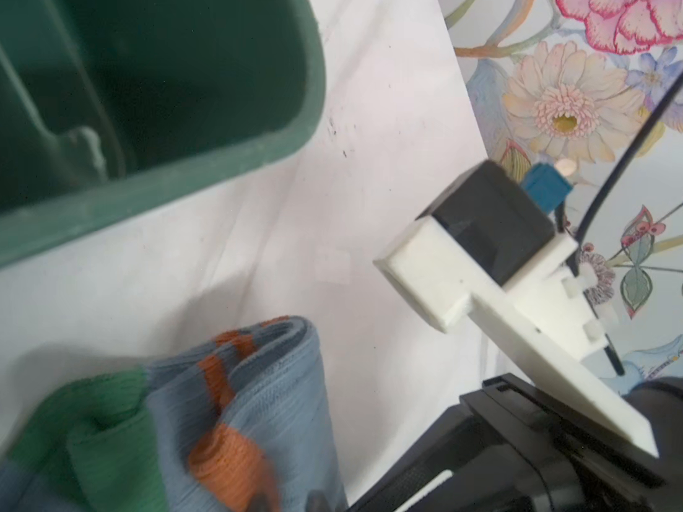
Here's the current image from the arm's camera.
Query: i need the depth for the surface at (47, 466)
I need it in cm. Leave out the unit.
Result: 9.9
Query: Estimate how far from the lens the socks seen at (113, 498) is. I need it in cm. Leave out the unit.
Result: 9.9
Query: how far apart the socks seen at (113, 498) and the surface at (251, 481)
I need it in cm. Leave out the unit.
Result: 3.7
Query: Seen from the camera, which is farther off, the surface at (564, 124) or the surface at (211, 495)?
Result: surface at (564, 124)
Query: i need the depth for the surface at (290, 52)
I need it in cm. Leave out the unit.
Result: 9.9
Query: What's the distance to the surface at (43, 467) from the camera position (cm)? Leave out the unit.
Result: 9.9
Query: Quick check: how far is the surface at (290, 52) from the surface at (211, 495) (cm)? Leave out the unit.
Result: 11.4
